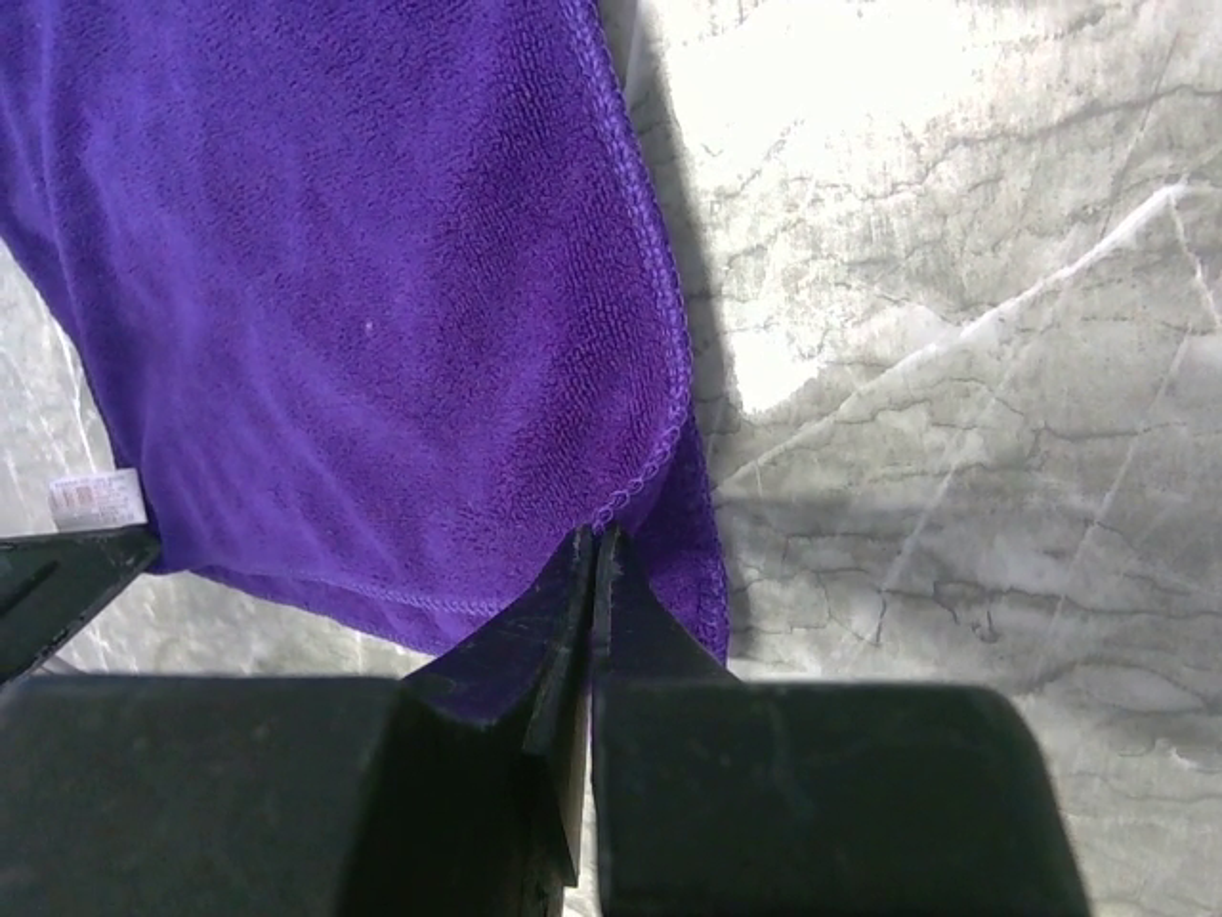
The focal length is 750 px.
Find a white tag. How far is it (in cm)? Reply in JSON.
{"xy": [90, 501], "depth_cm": 30.8}
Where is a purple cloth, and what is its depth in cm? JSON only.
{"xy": [346, 249], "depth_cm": 17.8}
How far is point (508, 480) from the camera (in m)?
0.173
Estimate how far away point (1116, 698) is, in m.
0.120
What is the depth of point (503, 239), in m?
0.150
